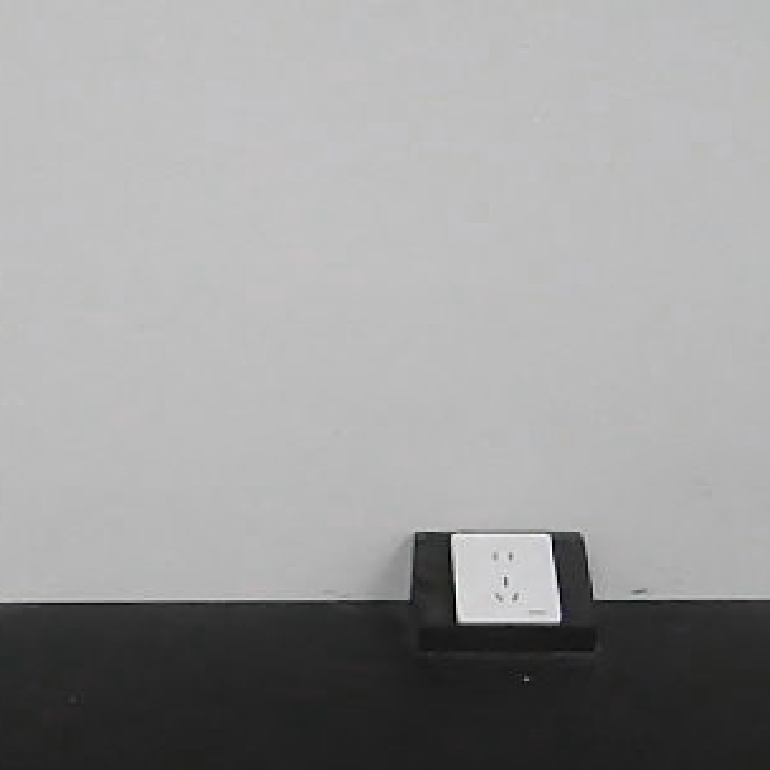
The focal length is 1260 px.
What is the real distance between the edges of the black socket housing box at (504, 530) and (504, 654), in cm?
10.8
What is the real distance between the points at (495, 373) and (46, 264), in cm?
36.5
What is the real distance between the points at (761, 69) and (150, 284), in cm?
49.0
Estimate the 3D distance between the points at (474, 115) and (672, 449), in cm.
31.9
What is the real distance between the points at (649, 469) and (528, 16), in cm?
37.5
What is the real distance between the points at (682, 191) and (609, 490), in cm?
24.9
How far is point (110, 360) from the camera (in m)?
1.010
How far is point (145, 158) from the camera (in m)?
0.945
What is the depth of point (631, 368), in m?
1.016
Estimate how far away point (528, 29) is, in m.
0.917
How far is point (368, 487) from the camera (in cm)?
106.7
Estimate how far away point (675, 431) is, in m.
1.041
